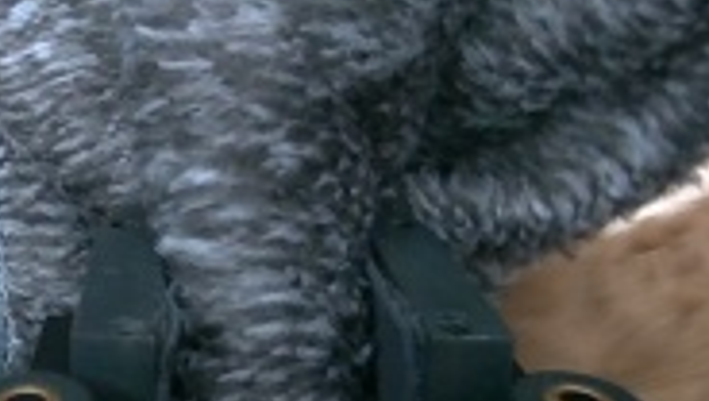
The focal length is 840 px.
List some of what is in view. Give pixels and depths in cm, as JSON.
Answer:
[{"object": "grey cloth", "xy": [294, 44], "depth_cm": 8.3}]

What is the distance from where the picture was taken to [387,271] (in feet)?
0.29

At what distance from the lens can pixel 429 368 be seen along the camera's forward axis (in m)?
0.08

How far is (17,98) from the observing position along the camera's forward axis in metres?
0.09

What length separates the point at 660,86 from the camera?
0.10 m

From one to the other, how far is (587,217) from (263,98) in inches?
1.88

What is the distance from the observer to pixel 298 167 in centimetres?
8.4

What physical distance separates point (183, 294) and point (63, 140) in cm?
2.4

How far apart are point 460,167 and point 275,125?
0.04 m

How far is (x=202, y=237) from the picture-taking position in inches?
3.26

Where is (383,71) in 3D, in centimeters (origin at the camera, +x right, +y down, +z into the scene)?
(0.3, -1.3, 8.8)

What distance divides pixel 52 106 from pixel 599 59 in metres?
0.06

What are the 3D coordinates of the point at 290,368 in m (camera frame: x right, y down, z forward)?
(-0.006, 0.016, 0.081)

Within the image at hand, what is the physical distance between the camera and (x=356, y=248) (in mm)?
89

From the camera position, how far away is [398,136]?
3.80 inches
